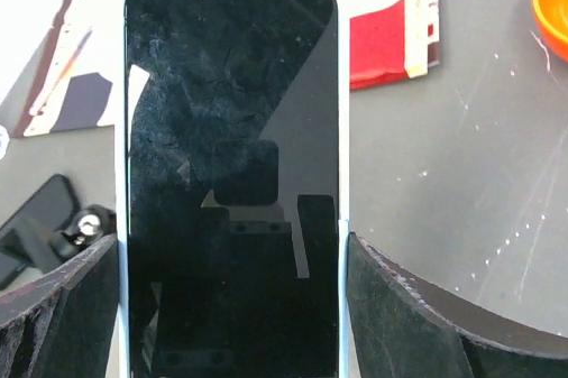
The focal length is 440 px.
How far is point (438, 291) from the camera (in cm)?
9.9
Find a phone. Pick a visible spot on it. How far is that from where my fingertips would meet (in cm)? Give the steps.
Where the fingertips would meet: at (237, 246), depth ~ 14.9 cm
Phone: at (231, 129), depth ~ 13.8 cm
Ahead = object depth - fingertip depth = 13.8 - 14.9 = -1.1 cm
Right of the fingertips ~ -0.1 cm
Down from the fingertips ~ -3.8 cm
Distance = sqrt(ahead**2 + right**2 + down**2) = sqrt((-1.1)**2 + (-0.1)**2 + (-3.8)**2) = 4.0 cm
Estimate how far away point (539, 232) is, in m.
0.299
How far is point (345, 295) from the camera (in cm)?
14.0
